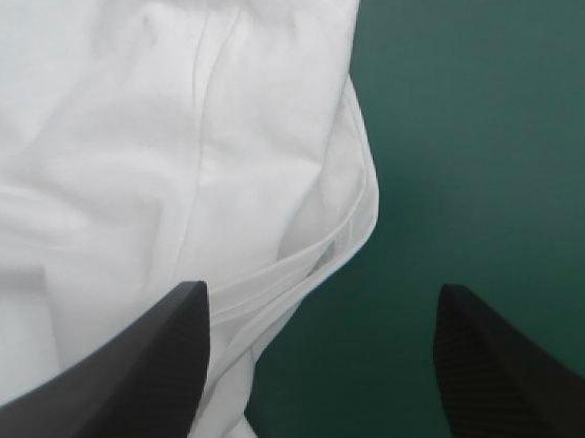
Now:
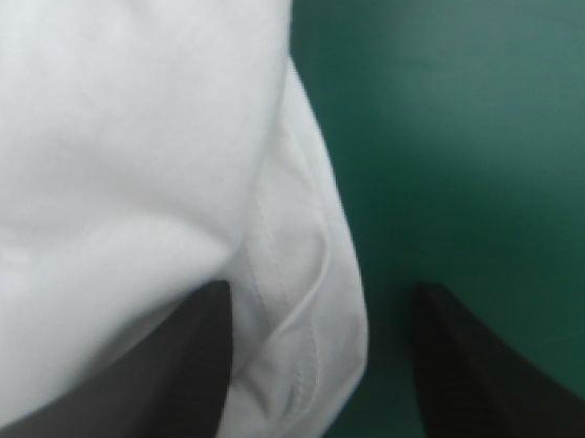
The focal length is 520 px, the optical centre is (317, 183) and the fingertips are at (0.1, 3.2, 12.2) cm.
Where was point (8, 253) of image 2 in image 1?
[206, 161]
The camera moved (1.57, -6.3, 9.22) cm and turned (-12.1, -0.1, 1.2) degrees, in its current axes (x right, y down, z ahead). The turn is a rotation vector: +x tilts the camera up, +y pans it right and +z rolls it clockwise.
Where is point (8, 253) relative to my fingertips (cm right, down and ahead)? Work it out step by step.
Match in image 1: (206, 161)
Lens distortion: small
With the camera's turn undone = (206, 161) rotated by (12.1, 0.1, -1.2) degrees = (202, 51)
Parallax in y = 51 - 253 = -202 px
Pixels from centre = 51 - 183 = -132 px
Depth = (focal length × move down - pixels from centre × move ahead) / parallax = (520 × (-6.3) - (-132) × 9.22) / (-202) = (-3276 - (-1217.04)) / (-202) = -2058.96 / (-202) = 10.2 cm
Right of the camera = (x - centre x) × depth / focal length = (8 - 317) × 10.2 / 520 = -6.1 cm
Down from the camera = (y - centre y) × depth / focal length = (253 - 183) × 10.2 / 520 = 1.4 cm
Offset = (right, down, depth) - fingertips = (-6.1, 1.4, 10.2) - (0.1, 3.2, 12.2) = (-6.2, -1.8, -2.0) cm
Is that point where the fingertips would close? no
